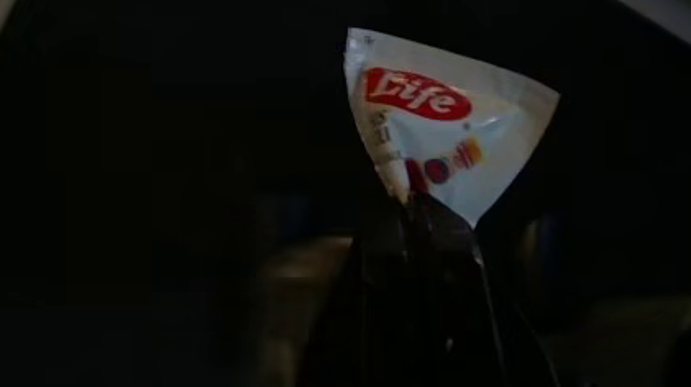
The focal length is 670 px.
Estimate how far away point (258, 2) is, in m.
0.556
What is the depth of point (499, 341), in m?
0.074
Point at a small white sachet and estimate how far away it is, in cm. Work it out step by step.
Position in the image: (442, 125)
Edges: (348, 98), (528, 162)
Size in the image = √((528 - 348)² + (162 - 98)²) = 191 px
Real size ≈ 3.6 cm
Depth = focal length × real size / size in the image = 670 × 3.6 / 191 = 12.6 cm
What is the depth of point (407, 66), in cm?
13.1
